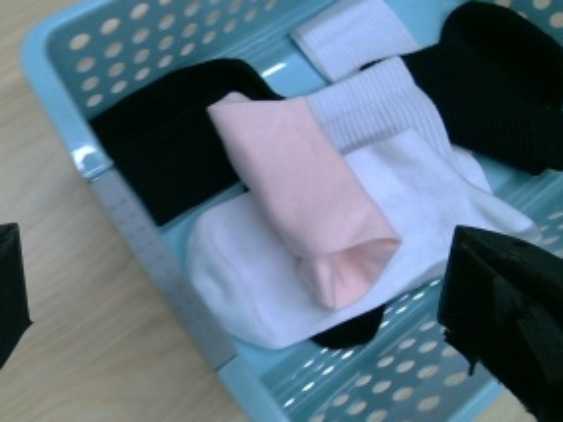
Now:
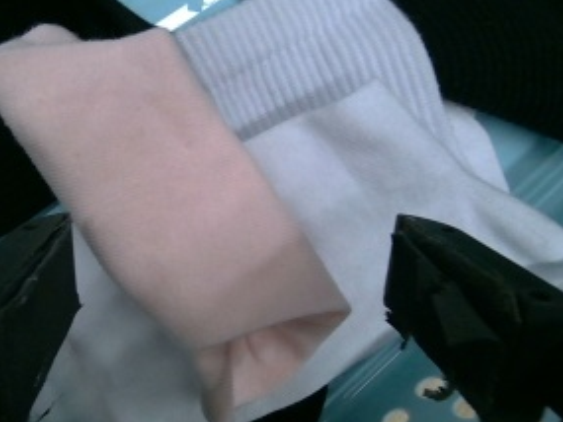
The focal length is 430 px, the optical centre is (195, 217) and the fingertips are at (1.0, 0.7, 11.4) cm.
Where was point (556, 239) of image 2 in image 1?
[518, 218]
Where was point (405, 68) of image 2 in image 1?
[427, 122]
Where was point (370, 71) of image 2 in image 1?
[407, 124]
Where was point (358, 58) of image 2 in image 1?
[400, 116]
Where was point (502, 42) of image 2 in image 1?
[485, 111]
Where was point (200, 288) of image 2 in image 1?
[322, 223]
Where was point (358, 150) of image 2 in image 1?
[402, 165]
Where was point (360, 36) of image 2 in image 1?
[401, 105]
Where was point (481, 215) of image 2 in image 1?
[474, 205]
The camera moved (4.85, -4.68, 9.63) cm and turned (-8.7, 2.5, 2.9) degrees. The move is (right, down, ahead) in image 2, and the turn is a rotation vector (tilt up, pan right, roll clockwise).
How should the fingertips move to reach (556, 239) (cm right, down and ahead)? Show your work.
Same point in image 1: (518, 218)
Lens distortion: small
Corrected for the turn = (518, 218) rotated by (8.7, -2.5, -2.9) degrees = (492, 138)
Parallax in y = 138 - 239 = -101 px
Pixels from centre = 138 - 217 = -79 px
Depth = (focal length · move down - pixels from centre · move ahead) / parallax = (430 · (-4.68) - (-79) · 9.63) / (-101) = (-2012.4 - (-760.77)) / (-101) = -1251.63 / (-101) = 12.4 cm
Right of the camera = (x - centre x) · depth / focal length = (556 - 195) · 12.4 / 430 = 10.4 cm
Down from the camera = (y - centre y) · depth / focal length = (239 - 217) · 12.4 / 430 = 0.6 cm
From the fingertips = (right, down, depth) - fingertips = (10.4, 0.6, 12.4) - (1.0, 0.7, 11.4) = (9.4, -0.1, 1.0) cm
Is that point where the fingertips would close? no
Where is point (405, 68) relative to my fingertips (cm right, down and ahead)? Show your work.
Same point in image 1: (427, 122)
Lens distortion: small, but the point shifts too little to triangulate reliably
Depth ≈ 13.5 cm
Right of the camera = (x - centre x) · depth / focal length = (405 - 195) · 13.5 / 430 = 6.6 cm
Down from the camera = (y - centre y) · depth / focal length = (68 - 217) · 13.5 / 430 = -4.7 cm
From the fingertips = (right, down, depth) - fingertips = (6.6, -4.7, 13.5) - (1.0, 0.7, 11.4) = (5.6, -5.4, 2.1) cm
Is that point where the fingertips would close? no
